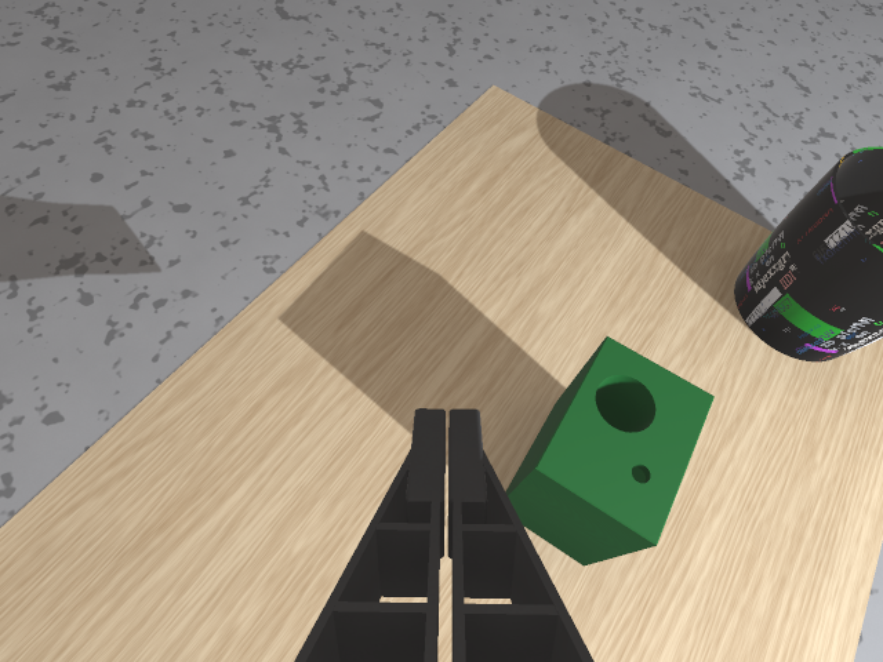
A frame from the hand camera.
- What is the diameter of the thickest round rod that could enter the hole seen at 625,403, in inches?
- about 0.9 inches
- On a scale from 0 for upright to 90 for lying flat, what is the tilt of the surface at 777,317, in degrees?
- about 5 deg
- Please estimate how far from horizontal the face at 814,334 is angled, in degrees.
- about 86 deg
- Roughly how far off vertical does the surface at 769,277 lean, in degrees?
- about 4 deg
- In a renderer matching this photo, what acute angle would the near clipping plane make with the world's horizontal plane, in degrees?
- about 29 deg
